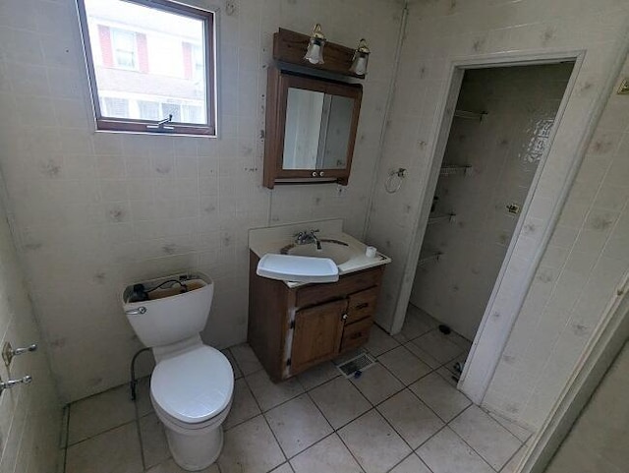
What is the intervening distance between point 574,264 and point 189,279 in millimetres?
1962

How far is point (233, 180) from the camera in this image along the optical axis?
167 centimetres

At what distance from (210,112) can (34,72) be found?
665 mm

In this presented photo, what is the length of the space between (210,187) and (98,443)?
1.40 m

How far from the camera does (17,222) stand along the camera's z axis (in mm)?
1222

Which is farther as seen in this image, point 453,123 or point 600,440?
point 453,123

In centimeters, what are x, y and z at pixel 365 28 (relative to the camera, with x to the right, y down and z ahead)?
(31, -127, 178)

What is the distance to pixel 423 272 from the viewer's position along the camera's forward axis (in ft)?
8.86

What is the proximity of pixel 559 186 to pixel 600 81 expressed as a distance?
0.44 m

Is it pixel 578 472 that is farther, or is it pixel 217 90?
pixel 217 90

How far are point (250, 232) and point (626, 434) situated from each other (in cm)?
168

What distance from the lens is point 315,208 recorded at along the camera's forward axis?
6.76 feet

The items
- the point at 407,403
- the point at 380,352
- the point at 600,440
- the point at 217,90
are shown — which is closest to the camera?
the point at 600,440

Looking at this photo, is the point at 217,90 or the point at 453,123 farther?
the point at 453,123

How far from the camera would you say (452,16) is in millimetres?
1654

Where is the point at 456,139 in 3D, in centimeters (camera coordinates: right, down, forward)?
(112, -77, 229)

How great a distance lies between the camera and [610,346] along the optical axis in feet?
1.80

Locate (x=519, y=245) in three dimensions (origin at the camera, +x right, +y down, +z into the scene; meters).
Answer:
(1.08, 0.05, 1.53)

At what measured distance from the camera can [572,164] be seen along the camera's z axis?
4.26 feet

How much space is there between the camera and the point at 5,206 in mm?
1183

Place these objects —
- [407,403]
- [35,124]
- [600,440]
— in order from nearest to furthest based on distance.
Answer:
1. [600,440]
2. [35,124]
3. [407,403]

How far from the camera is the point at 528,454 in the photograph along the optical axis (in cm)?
69

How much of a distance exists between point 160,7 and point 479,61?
5.23ft
